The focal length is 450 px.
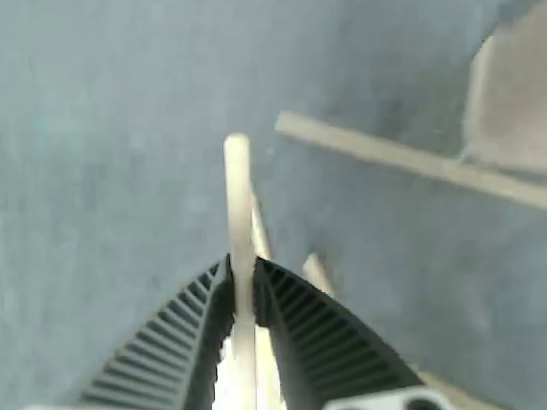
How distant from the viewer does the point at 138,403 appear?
0.079 metres

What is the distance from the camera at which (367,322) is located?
0.886ft

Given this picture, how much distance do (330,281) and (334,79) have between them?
0.394ft

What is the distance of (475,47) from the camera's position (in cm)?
25.8

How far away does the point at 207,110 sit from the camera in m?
0.272

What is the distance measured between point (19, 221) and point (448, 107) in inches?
10.59

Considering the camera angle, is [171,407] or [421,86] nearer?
[171,407]

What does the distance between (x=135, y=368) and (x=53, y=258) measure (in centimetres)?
22.4

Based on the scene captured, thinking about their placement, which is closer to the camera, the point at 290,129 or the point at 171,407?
the point at 171,407

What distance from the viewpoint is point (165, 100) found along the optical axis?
0.273 metres

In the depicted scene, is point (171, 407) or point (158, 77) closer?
point (171, 407)

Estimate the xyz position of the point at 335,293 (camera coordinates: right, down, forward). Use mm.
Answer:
(37, 53, 271)

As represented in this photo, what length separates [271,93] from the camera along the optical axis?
0.880ft

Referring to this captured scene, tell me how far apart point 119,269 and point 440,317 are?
0.640 feet

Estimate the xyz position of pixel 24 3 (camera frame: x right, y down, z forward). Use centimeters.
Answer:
(-15.3, -12.4, 27.6)

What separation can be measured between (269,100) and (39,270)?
177 millimetres

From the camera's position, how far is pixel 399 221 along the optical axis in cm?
26.7

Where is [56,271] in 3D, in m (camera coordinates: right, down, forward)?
(-0.135, 0.041, 0.282)

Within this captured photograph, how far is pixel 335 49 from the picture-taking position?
0.866 feet

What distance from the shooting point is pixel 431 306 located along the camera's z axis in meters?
0.268

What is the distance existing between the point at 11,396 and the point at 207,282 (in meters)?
0.248
